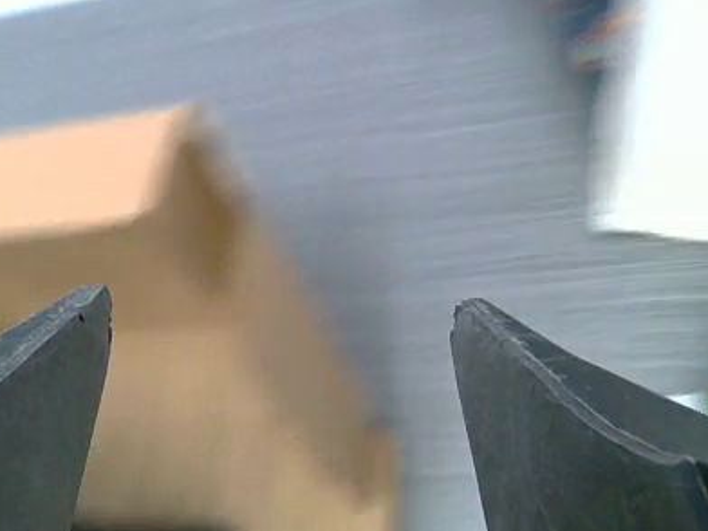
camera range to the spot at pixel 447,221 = 17 inches
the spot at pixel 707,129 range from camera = 13 inches
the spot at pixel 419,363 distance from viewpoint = 15 inches
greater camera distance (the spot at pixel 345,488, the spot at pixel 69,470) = the spot at pixel 345,488
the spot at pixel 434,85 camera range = 18 inches
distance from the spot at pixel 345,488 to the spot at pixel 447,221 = 6 inches
